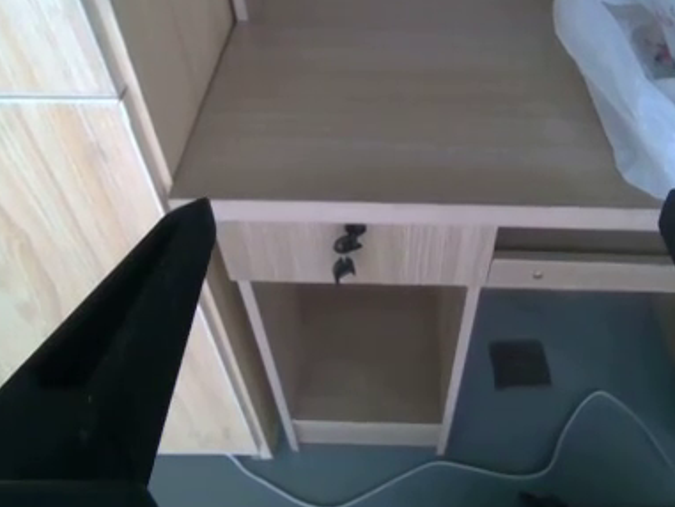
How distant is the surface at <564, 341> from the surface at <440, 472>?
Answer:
15.2 inches
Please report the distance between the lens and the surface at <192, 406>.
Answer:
35.3 inches
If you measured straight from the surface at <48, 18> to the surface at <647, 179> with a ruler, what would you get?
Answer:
20.7 inches
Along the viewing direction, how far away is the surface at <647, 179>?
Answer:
21.1 inches
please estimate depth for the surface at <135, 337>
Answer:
3.8 inches
